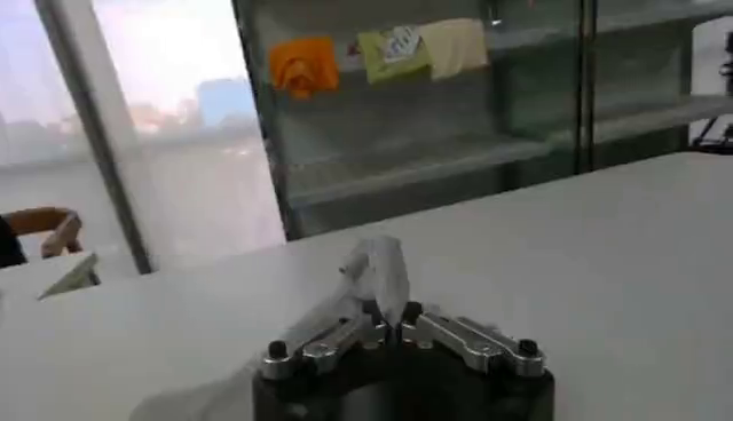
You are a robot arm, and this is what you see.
(1) Which is nearer to us in this shot, pixel (x=487, y=47) or pixel (x=215, y=62)? Answer in a sentence.
Solution: Looking at pixel (x=487, y=47) and pixel (x=215, y=62), what sits nearer the lens is pixel (x=487, y=47).
(2) From the camera, how far is pixel (x=37, y=172)? Answer in a sentence.
Solution: The estimated depth of pixel (x=37, y=172) from the camera is 5.1 feet.
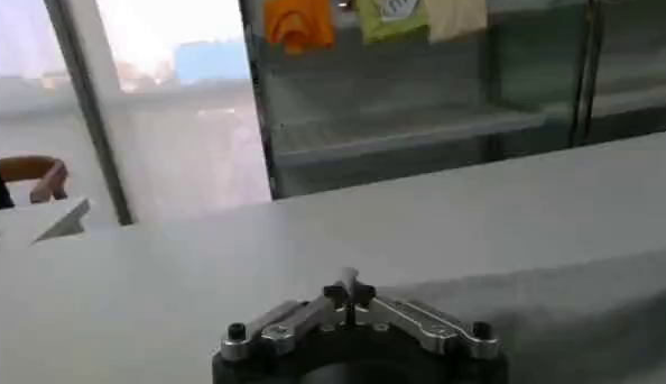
(3) Which is nearer to us in this shot, pixel (x=329, y=131) or pixel (x=150, y=216)? Answer in a sentence.
Solution: Looking at pixel (x=329, y=131) and pixel (x=150, y=216), what sits nearer the lens is pixel (x=329, y=131).
(4) From the camera, how far is pixel (x=47, y=126)? Answer in a sentence.
Solution: The estimated depth of pixel (x=47, y=126) from the camera is 5.0 feet.
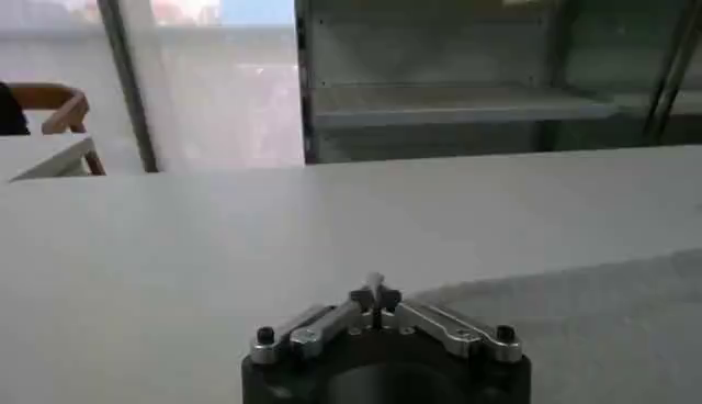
(5) Which is nearer to us in this shot, pixel (x=439, y=20) or pixel (x=105, y=305)? Answer in a sentence.
Solution: Looking at pixel (x=439, y=20) and pixel (x=105, y=305), what sits nearer the lens is pixel (x=105, y=305).
(6) From the camera, how far is pixel (x=8, y=262)? Answer in a sentence.
Solution: The estimated depth of pixel (x=8, y=262) from the camera is 0.9 feet.
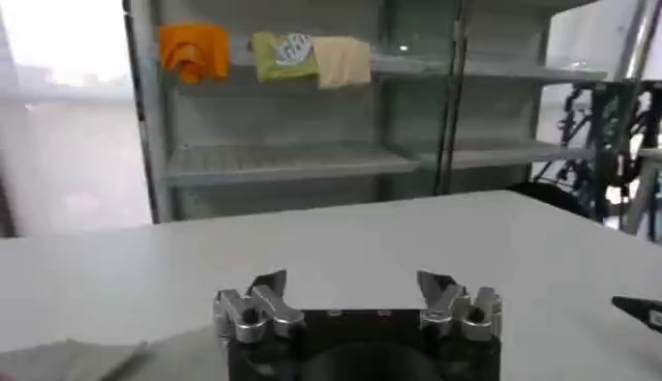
(7) Which is nearer to us in this shot, pixel (x=363, y=164) or pixel (x=9, y=188)? Answer in a sentence.
Solution: Looking at pixel (x=363, y=164) and pixel (x=9, y=188), what sits nearer the lens is pixel (x=363, y=164).
(8) From the camera, how far is pixel (x=371, y=147)? Answer in a sentence.
Solution: The estimated depth of pixel (x=371, y=147) from the camera is 5.0 feet.
